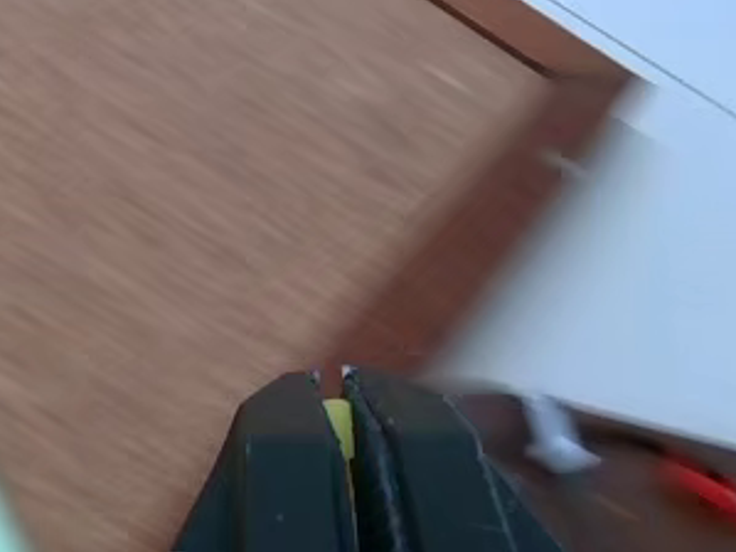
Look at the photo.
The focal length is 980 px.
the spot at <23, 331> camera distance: 5.9 in
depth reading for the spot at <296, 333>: 6.6 in
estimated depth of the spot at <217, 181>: 7.2 in
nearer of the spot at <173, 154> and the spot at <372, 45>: the spot at <173, 154>
